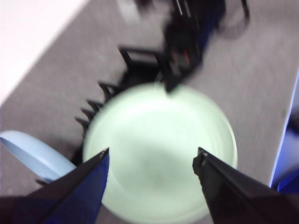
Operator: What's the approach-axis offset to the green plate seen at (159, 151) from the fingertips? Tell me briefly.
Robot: Still 170 millimetres.
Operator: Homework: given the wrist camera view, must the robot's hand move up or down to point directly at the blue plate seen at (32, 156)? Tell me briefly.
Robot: Should be down.
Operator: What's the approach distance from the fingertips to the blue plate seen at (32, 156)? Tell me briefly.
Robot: Something like 132 millimetres.
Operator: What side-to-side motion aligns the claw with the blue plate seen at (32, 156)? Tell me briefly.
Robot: 161 millimetres left.
